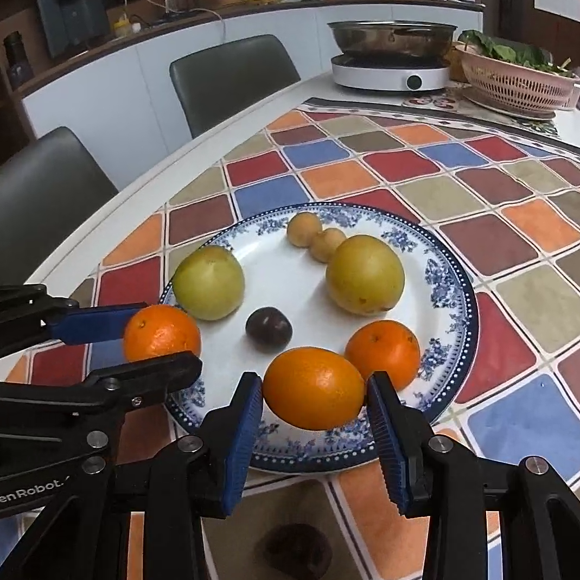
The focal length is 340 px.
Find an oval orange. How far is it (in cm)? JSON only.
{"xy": [310, 388], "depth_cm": 11.3}
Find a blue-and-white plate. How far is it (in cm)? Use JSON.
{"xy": [437, 305], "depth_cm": 20.4}
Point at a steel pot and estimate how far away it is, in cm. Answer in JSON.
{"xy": [358, 38], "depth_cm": 48.9}
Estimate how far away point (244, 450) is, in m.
0.09
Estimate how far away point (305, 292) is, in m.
0.23
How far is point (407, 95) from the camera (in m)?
0.55
